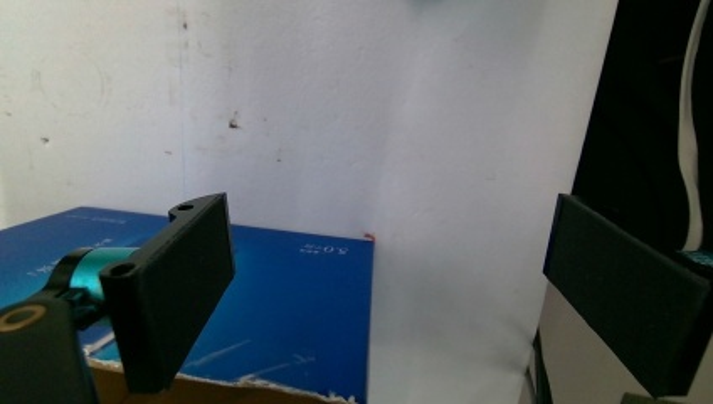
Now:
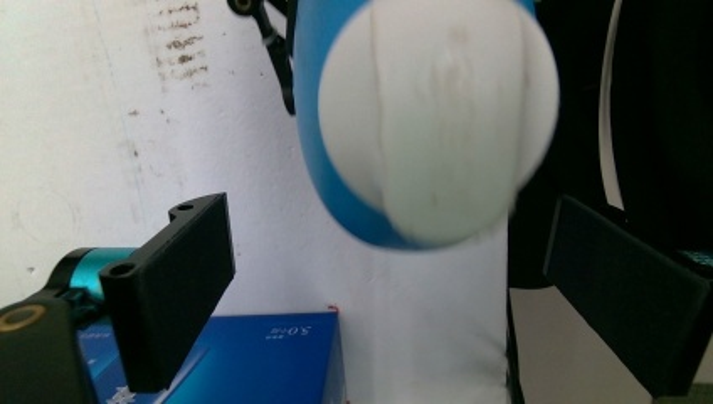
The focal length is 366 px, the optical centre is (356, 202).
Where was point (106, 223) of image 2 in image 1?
[138, 100]
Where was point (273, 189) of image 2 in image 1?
[331, 93]
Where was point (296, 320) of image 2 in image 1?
[331, 241]
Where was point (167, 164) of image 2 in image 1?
[218, 44]
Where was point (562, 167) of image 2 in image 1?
[625, 139]
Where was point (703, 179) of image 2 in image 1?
out of view
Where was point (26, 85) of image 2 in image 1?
out of view
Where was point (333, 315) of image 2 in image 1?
[369, 244]
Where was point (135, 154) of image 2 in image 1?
[184, 25]
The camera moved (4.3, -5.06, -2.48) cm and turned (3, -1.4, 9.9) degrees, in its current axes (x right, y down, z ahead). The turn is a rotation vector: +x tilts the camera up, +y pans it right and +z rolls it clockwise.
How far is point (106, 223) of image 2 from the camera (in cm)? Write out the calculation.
Match in image 1: (138, 100)
Lens distortion: small
With the camera's turn undone = (138, 100) rotated by (-3, 1.4, -9.9) degrees = (140, 159)
Disparity in y = 159 − 223 = -64 px
Pixels from centre = 159 − 202 = -43 px
Depth = (focal length × move down − pixels from centre × move ahead) ÷ disparity = (366 × (-5.06) − (-43) × (-2.48)) ÷ (-64) = (-1851.96 − 106.64) ÷ (-64) = -1958.6 ÷ (-64) = 30.6 cm
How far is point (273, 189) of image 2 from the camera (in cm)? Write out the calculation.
Match in image 1: (331, 93)
Lens distortion: small
With the camera's turn undone = (331, 93) rotated by (-3, 1.4, -9.9) degrees = (324, 119)
Disparity in y = 119 − 189 = -70 px
Pixels from centre = 119 − 202 = -83 px
Depth = (focal length × move down − pixels from centre × move ahead) ÷ disparity = (366 × (-5.06) − (-83) × (-2.48)) ÷ (-70) = (-1851.96 − 205.84) ÷ (-70) = -2057.8 ÷ (-70) = 29.4 cm
